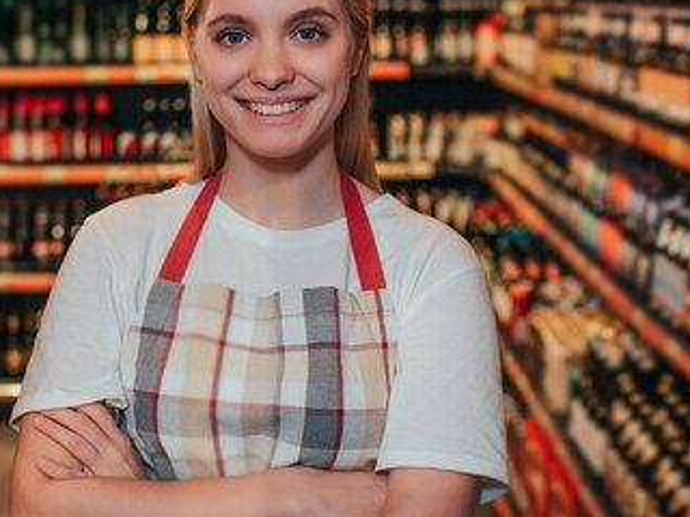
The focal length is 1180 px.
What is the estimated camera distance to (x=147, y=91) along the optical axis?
604 cm

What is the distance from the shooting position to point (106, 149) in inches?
223

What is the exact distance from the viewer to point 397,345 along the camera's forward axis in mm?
1490

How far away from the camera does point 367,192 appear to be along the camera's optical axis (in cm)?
161

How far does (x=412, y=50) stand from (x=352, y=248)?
4.30m

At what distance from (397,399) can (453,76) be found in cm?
457

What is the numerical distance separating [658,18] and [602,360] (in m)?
0.99

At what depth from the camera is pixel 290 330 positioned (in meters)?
1.47

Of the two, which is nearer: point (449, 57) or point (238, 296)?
point (238, 296)

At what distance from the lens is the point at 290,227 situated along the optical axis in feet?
5.11

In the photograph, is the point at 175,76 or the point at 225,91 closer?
the point at 225,91

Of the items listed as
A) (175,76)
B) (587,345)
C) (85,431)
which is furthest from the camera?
(175,76)

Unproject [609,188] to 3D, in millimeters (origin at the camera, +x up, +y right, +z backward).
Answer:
(224, 834, -3800)

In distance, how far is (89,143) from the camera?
5650 mm

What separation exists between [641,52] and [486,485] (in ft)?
7.26

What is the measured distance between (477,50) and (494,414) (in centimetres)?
448

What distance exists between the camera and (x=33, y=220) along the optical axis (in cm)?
583

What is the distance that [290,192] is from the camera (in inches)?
60.7

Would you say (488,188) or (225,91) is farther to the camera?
(488,188)

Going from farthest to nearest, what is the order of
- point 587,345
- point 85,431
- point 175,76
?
1. point 175,76
2. point 587,345
3. point 85,431

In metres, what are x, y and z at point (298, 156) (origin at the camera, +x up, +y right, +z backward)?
(0.13, -0.06, -1.53)

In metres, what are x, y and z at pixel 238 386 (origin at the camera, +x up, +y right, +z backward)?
(-0.16, -0.13, -1.44)

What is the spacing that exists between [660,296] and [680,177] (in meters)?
0.56
